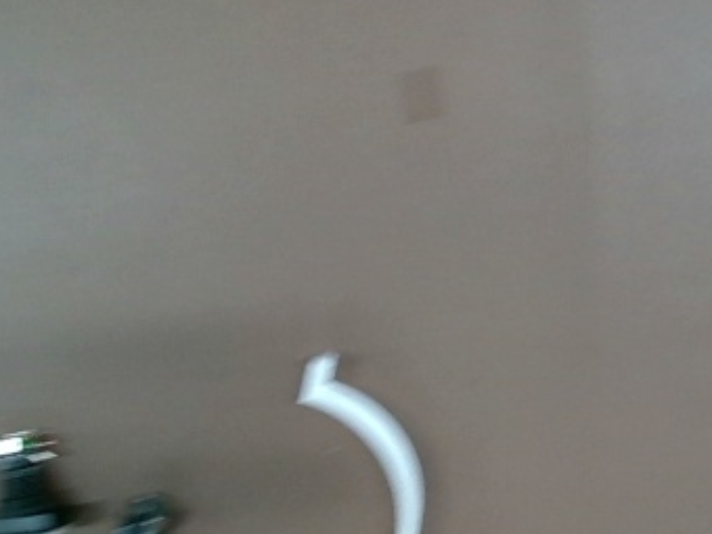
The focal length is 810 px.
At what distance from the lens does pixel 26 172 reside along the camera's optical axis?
520 mm

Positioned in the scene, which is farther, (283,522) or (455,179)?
(283,522)

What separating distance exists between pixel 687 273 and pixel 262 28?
11.44 inches

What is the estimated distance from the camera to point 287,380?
20.17 inches

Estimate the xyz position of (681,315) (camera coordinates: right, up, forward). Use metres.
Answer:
(0.198, -0.029, 0.474)

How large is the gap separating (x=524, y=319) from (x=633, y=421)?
95mm

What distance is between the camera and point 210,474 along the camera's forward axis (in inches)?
20.68

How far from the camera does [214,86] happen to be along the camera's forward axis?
499 millimetres

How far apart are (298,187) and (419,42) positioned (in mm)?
111

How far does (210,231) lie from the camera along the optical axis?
509 mm

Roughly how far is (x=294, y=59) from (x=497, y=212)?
14.9 centimetres

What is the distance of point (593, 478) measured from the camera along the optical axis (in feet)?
1.61

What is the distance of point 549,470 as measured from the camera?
1.624ft

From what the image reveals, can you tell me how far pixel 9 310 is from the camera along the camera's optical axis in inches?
20.92

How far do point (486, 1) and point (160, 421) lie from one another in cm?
32.5

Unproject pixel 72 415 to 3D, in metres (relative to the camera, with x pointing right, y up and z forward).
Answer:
(-0.177, -0.095, 0.533)

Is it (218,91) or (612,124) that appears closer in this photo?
(612,124)

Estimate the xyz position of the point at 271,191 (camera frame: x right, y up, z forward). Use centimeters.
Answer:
(-4.9, 4.4, 50.1)

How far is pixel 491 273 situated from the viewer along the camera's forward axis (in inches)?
19.21

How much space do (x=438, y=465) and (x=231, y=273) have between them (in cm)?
17.5
